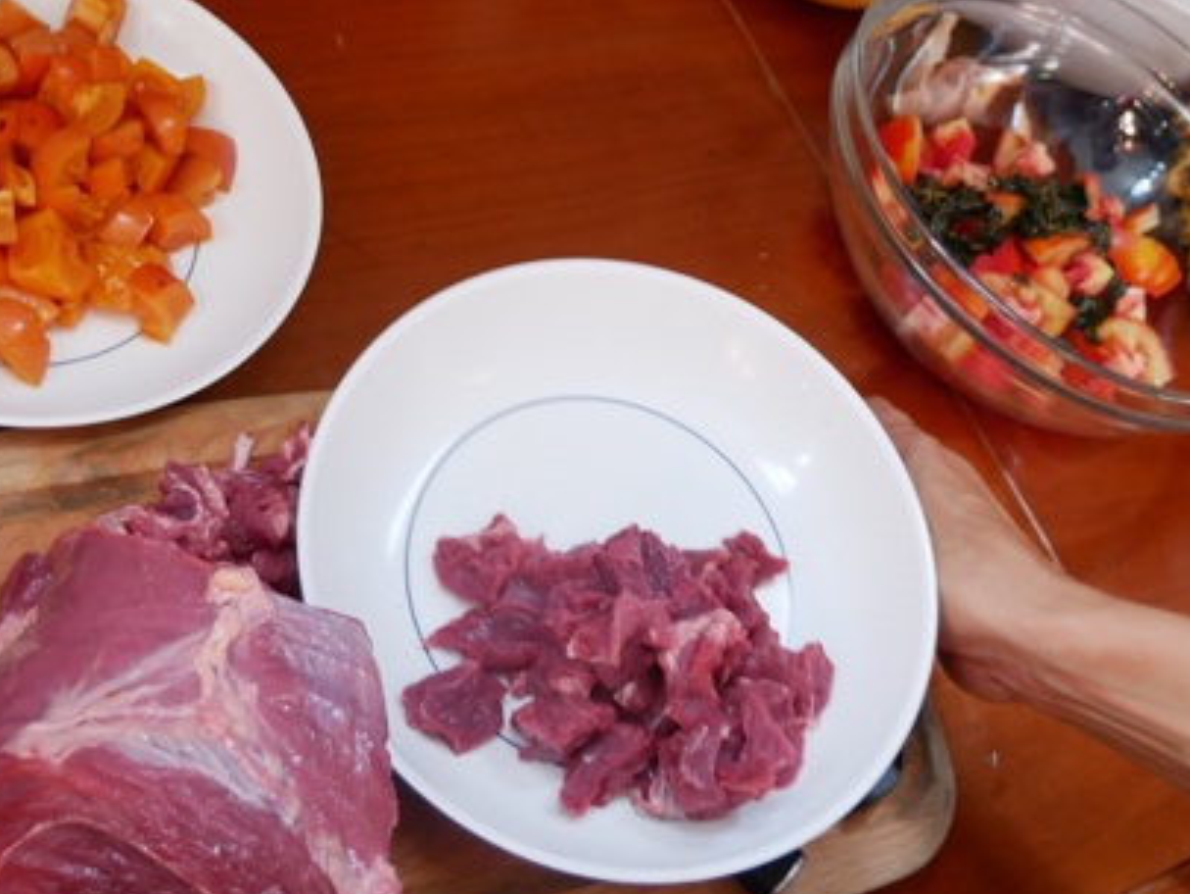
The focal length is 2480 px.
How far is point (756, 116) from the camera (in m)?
1.128
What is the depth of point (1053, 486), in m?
1.054
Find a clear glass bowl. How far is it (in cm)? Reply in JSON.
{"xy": [1088, 133], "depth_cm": 114.2}
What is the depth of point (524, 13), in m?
1.114
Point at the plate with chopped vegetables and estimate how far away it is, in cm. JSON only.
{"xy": [4, 183], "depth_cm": 91.2}
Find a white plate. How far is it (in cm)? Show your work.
Pixel: (595, 466)
Endpoints: (365, 354), (912, 724)
Span in the image = √((912 − 365)² + (724 − 354)²) = 660 px
Physical span ≈ 25.1 cm
Depth = focal length × physical span / span in the image = 2480 × 25.1 / 660 = 94.3 cm
